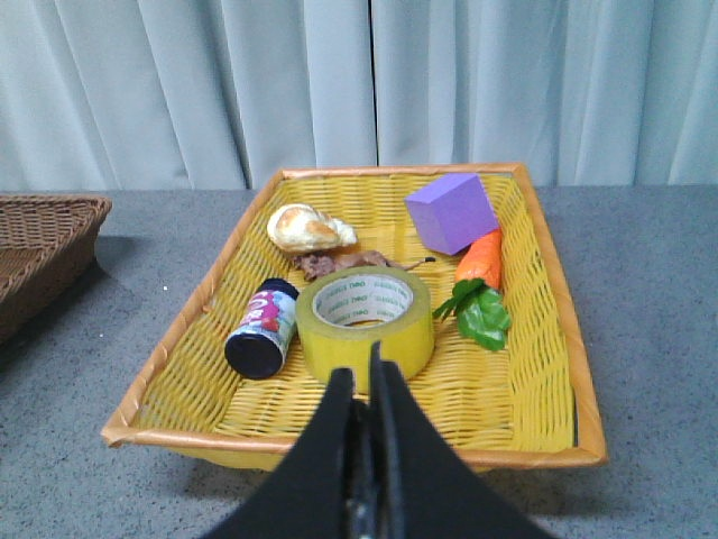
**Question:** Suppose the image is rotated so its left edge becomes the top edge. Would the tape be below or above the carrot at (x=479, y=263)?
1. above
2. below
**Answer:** 1. above

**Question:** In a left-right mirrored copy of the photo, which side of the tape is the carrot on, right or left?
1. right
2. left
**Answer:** 2. left

